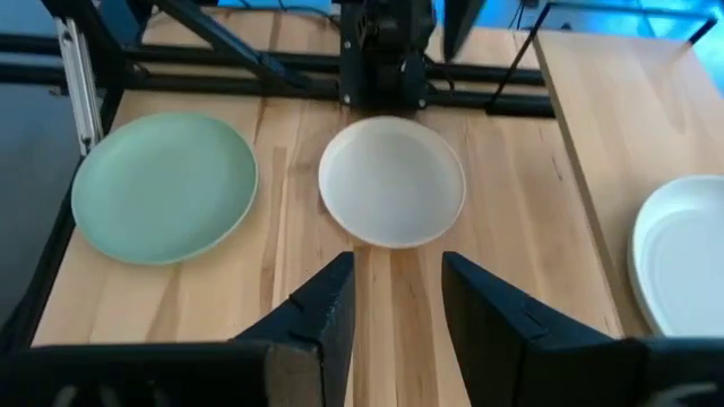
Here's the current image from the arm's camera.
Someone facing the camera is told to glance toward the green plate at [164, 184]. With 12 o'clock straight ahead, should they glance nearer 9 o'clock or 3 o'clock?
3 o'clock
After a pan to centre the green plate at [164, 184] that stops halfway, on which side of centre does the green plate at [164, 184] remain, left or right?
left
